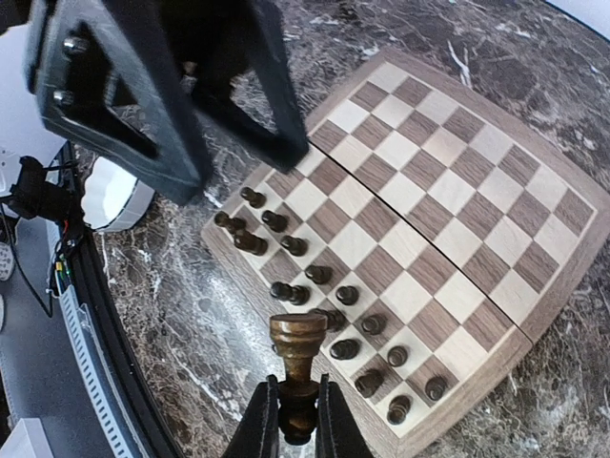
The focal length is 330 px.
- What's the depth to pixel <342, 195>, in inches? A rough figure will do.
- It's 11 inches away.
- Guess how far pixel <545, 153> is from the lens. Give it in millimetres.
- The camera is 219 millimetres from pixel <545, 153>.
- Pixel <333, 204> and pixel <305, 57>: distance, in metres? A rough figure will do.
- ~0.22 metres
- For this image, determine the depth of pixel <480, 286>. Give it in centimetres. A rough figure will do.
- Maybe 22 centimetres.
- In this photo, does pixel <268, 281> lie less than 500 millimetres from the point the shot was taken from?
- yep
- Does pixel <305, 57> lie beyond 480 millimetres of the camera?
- nope
